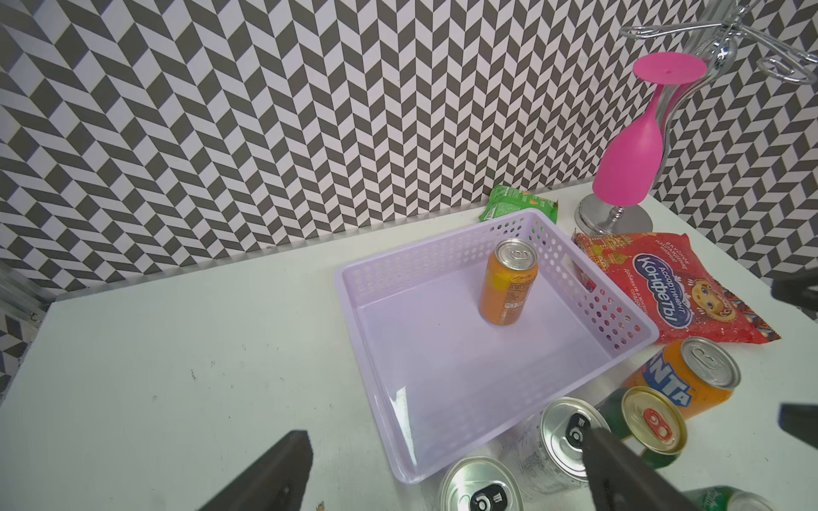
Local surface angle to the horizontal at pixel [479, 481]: 6°
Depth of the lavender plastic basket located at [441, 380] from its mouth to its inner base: 8.1 centimeters
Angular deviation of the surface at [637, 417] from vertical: 82°
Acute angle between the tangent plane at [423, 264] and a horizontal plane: 85°
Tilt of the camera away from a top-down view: 44°
